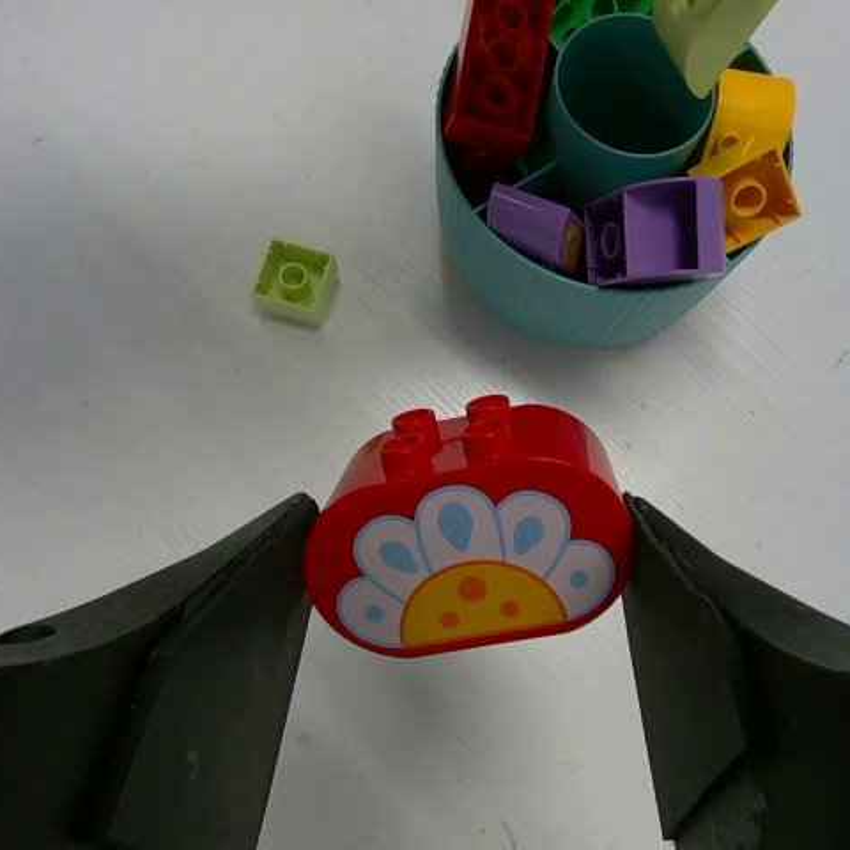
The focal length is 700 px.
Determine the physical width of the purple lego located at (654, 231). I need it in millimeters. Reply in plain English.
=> The real width of the purple lego located at (654, 231) is roughly 34 mm.
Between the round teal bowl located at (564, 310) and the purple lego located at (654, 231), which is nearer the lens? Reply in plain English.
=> Out of the purple lego located at (654, 231) and the round teal bowl located at (564, 310), closest to the camera is the purple lego.
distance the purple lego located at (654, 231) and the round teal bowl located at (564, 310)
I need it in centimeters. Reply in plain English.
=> Straight-line distance, the purple lego located at (654, 231) to the round teal bowl located at (564, 310): 6.0 cm.
